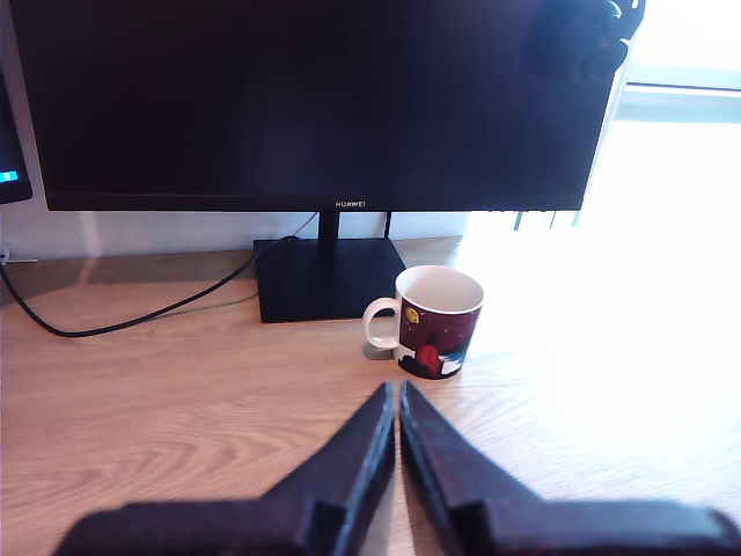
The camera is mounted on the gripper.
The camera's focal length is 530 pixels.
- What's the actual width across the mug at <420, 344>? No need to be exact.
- Approximately 91 millimetres.
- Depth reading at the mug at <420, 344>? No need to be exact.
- Approximately 460 millimetres.
